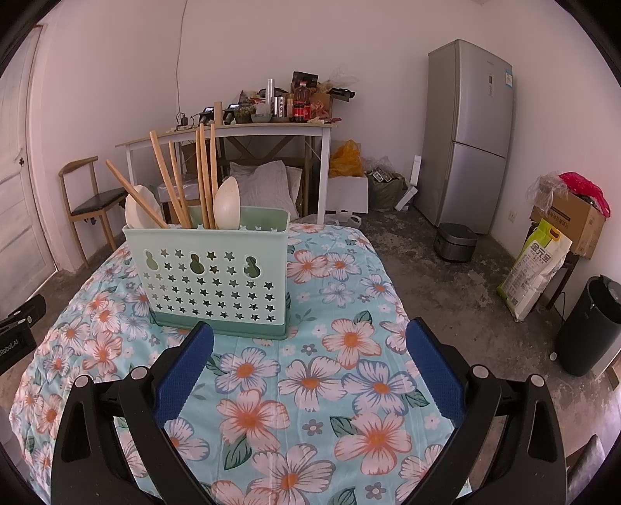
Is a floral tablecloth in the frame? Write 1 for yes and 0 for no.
1
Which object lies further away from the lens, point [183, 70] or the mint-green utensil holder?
point [183, 70]
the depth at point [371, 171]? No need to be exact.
around 1964mm
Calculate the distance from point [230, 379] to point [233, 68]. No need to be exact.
around 2547mm
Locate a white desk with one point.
[233, 132]
